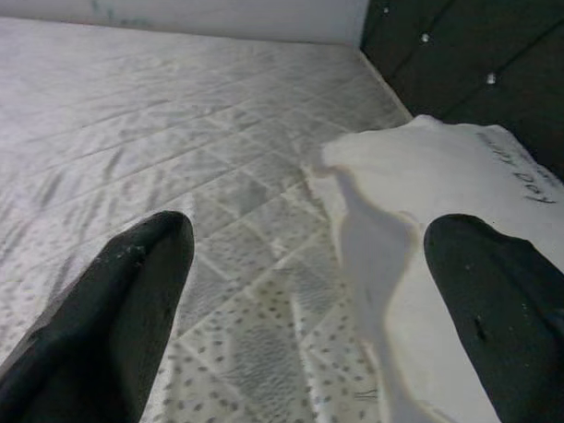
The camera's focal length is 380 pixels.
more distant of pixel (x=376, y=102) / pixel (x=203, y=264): pixel (x=376, y=102)
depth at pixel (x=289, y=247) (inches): 21.7
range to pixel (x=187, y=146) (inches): 28.1
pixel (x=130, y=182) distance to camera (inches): 24.3
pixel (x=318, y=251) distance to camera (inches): 21.8
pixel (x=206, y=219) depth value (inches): 22.4
